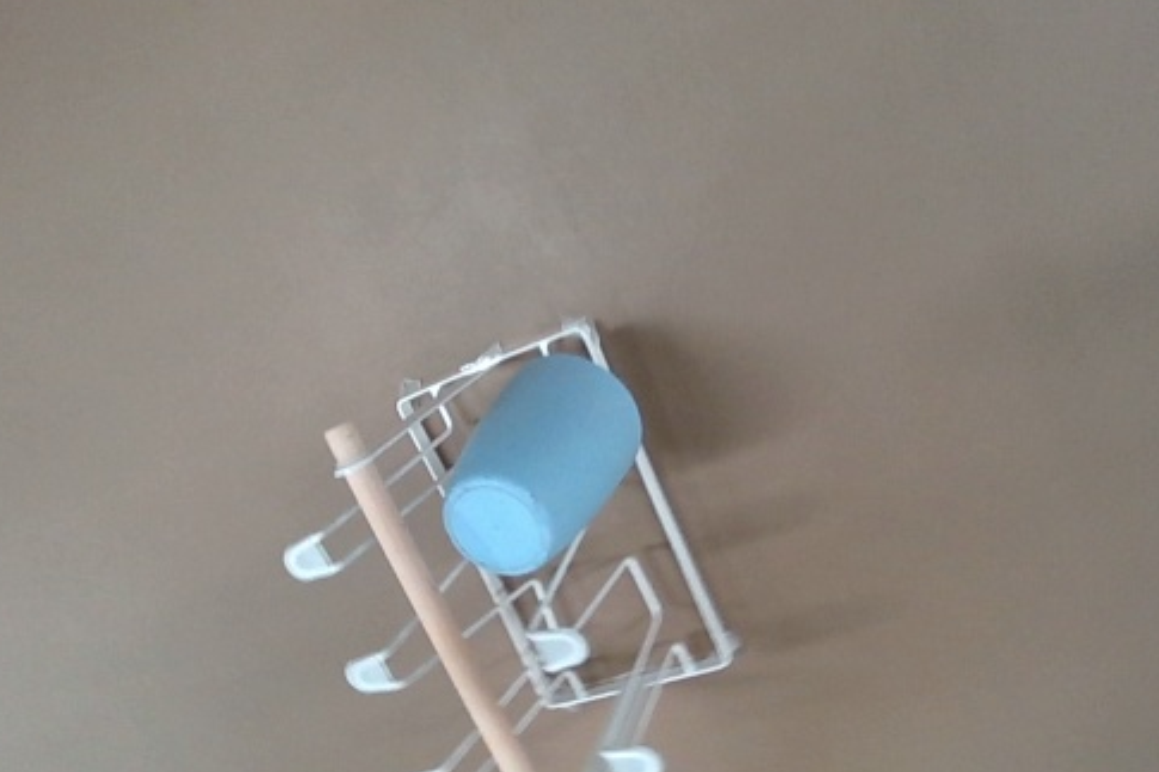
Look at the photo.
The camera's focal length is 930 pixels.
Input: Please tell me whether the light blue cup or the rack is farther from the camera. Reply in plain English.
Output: As for the light blue cup and the rack, the farther away is the rack.
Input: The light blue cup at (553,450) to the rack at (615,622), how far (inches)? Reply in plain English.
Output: Straight-line distance, the light blue cup at (553,450) to the rack at (615,622): 8.3 inches.
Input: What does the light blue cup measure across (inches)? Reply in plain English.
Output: Edge to edge, the light blue cup spans 2.6 inches.
